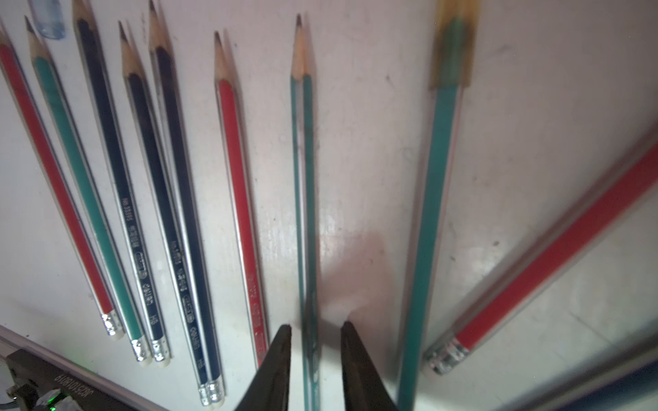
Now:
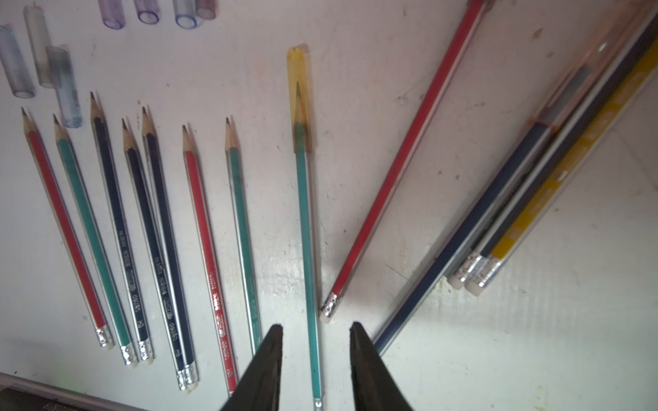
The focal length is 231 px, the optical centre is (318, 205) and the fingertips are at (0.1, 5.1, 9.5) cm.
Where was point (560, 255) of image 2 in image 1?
out of view
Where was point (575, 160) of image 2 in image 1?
out of view
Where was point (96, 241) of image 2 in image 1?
[95, 208]
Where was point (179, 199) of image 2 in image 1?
[206, 160]
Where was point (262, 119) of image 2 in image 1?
[362, 19]
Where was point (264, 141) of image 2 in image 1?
[362, 64]
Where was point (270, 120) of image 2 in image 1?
[381, 22]
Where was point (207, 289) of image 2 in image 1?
[243, 293]
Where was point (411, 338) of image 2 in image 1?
out of view
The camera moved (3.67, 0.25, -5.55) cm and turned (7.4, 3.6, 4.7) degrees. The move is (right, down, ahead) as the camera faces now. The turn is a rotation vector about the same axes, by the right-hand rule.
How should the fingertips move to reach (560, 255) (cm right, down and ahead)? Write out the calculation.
Match in image 1: out of view, so can't triangulate
Depth by eye: about 10.5 cm
Right of the camera: about 11.1 cm
Down from the camera: about 2.1 cm
From the fingertips = (right, down, depth) - fingertips = (11.1, 2.1, 10.5) - (0.1, 5.1, 9.5) = (11.0, -3.0, 1.0) cm
Between the fingers? no
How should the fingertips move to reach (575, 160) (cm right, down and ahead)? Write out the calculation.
Match in image 1: out of view, so can't triangulate
Depth by eye: about 9.7 cm
Right of the camera: about 10.9 cm
Down from the camera: about -1.7 cm
From the fingertips = (right, down, depth) - fingertips = (10.9, -1.7, 9.7) - (0.1, 5.1, 9.5) = (10.8, -6.8, 0.2) cm
Between the fingers? no
